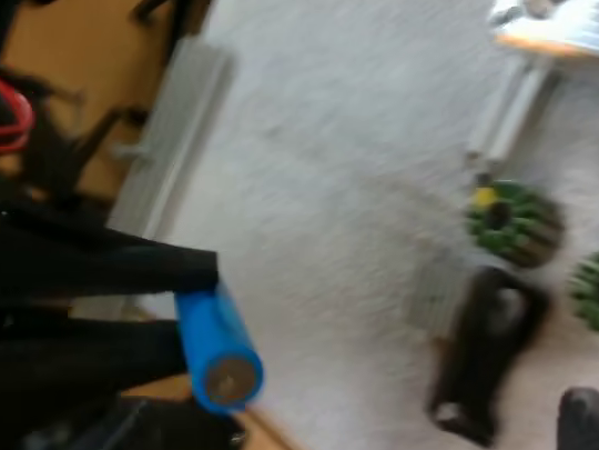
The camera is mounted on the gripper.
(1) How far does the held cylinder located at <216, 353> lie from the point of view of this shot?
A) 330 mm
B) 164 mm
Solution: B
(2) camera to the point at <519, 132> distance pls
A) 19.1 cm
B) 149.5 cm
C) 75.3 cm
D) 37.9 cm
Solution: D
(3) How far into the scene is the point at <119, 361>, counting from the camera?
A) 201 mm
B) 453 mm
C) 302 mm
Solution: A
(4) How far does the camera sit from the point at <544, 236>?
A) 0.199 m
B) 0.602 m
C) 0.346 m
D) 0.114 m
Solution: C
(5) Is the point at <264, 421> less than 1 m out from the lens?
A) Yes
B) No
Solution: A
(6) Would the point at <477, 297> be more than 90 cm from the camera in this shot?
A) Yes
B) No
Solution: B
